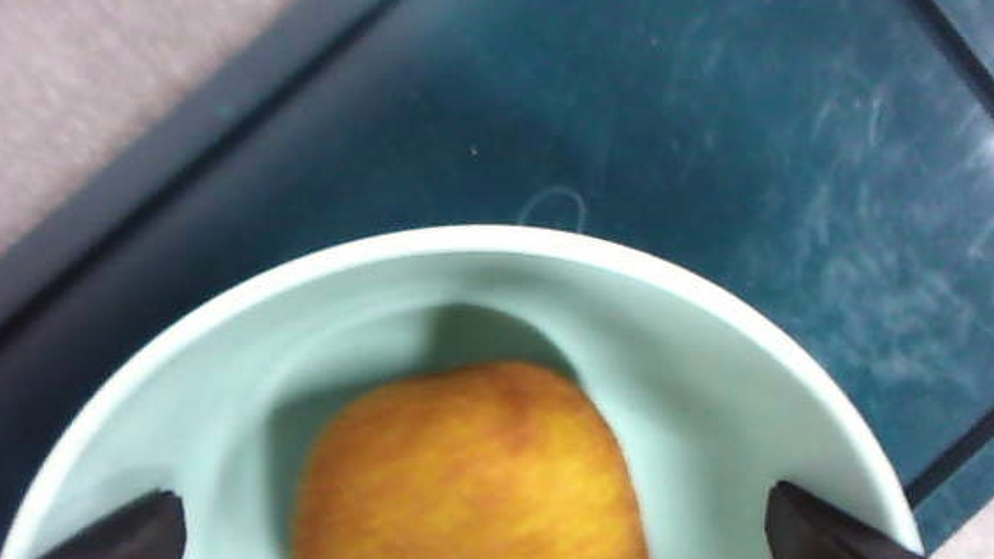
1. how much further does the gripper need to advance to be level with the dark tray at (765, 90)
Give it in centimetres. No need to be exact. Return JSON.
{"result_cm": 6}
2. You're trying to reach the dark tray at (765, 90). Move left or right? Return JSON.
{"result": "right"}
